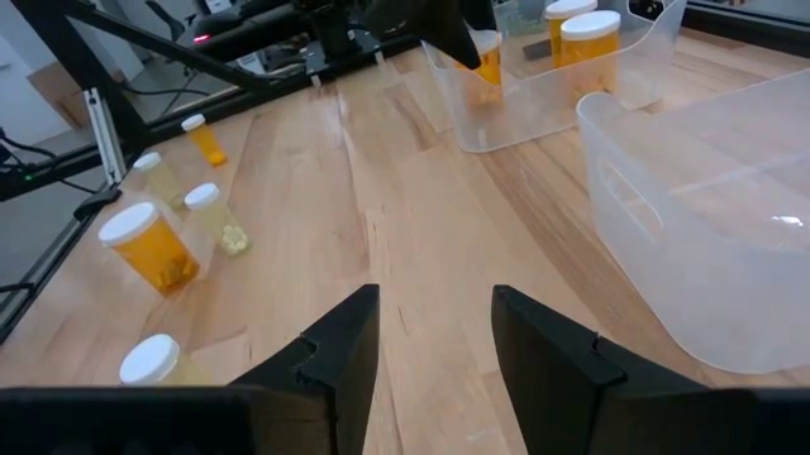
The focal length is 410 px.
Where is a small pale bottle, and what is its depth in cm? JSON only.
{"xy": [204, 201], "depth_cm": 32.0}
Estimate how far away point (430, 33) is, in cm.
35.4
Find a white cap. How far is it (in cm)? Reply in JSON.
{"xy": [149, 360], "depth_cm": 19.4}
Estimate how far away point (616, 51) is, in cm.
31.9
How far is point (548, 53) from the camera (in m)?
0.481
